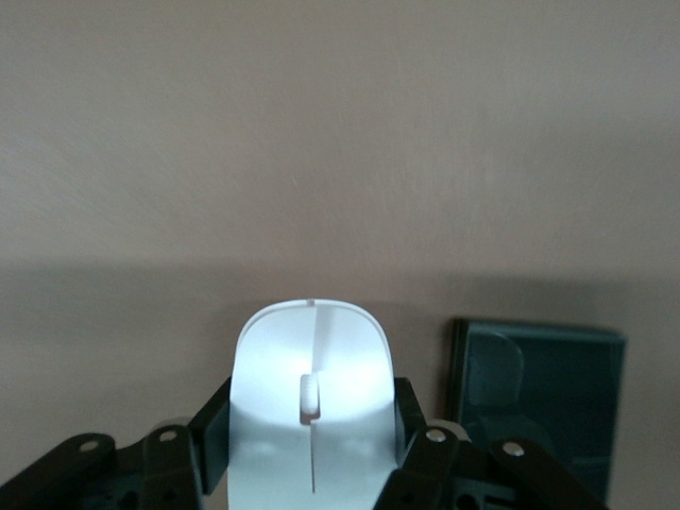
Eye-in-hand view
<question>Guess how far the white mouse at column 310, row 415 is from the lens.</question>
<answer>5.4 inches</answer>
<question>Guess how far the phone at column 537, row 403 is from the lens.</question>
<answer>6.5 inches</answer>
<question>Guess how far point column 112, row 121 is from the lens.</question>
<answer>6.5 inches</answer>
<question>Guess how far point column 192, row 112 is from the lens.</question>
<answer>6.6 inches</answer>
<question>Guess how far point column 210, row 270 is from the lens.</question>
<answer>6.7 inches</answer>
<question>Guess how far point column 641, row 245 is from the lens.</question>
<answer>7.1 inches</answer>
